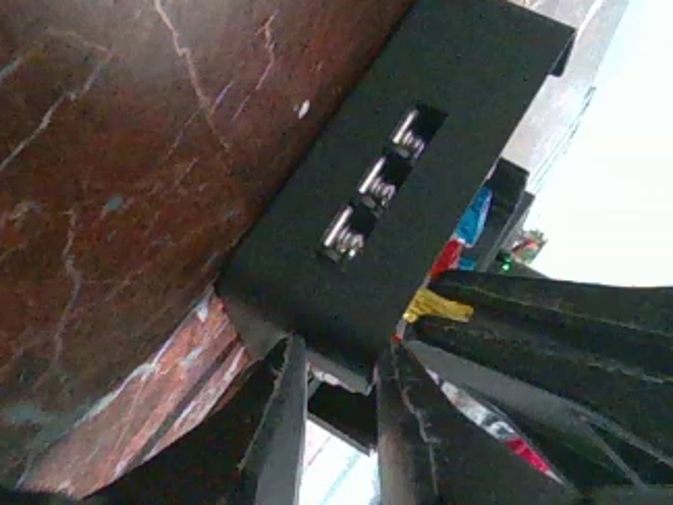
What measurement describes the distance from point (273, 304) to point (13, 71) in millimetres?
75

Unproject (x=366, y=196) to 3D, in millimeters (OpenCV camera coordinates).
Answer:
(6, -10, 152)

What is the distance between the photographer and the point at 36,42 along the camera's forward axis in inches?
3.07

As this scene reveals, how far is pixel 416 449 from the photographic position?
0.297 ft

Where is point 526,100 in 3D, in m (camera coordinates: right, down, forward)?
(0.037, -0.029, 0.157)

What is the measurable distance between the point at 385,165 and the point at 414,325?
3.2 cm

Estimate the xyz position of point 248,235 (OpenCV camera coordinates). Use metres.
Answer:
(-0.016, -0.003, 0.149)

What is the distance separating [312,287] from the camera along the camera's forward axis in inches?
5.65

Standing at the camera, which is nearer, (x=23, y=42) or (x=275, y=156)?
(x=23, y=42)

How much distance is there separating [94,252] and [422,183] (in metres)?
0.067

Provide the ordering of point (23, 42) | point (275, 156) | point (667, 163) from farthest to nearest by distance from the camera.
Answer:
1. point (667, 163)
2. point (275, 156)
3. point (23, 42)

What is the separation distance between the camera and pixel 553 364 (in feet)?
0.462

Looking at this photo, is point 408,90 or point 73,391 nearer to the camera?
point 73,391

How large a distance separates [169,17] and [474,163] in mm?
74

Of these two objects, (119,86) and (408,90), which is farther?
(408,90)

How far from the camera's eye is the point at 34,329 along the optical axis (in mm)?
102

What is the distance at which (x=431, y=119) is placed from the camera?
16.1 centimetres

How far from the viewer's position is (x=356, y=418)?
0.692 ft

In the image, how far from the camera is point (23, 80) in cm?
7.9

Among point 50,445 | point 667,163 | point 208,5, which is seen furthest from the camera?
point 667,163

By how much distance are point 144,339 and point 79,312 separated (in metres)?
0.024

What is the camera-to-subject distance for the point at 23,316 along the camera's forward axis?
0.099 m

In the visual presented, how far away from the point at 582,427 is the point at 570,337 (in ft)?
0.057
